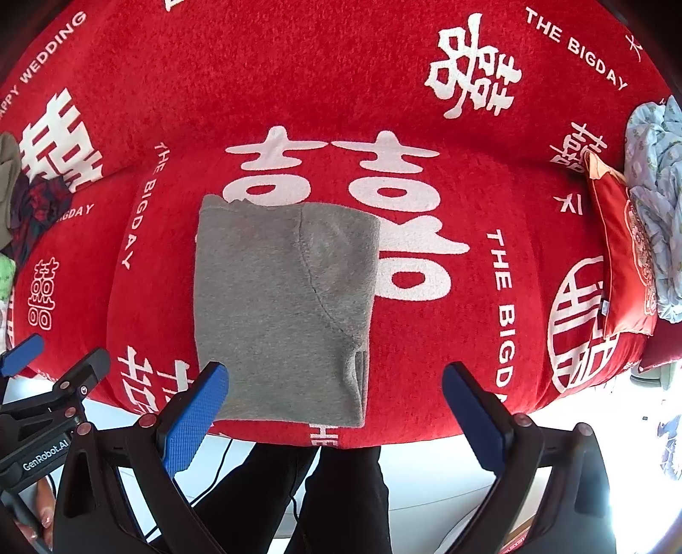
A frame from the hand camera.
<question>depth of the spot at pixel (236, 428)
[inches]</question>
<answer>13.4</answer>
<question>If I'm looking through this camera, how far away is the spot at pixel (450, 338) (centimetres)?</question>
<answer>33.6</answer>
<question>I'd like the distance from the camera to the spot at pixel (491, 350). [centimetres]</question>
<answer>33.6</answer>
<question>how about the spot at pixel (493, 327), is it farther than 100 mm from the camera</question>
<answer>Yes</answer>
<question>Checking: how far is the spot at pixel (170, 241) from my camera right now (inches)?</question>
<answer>14.4</answer>
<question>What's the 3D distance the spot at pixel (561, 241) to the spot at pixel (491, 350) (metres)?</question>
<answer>0.313</answer>
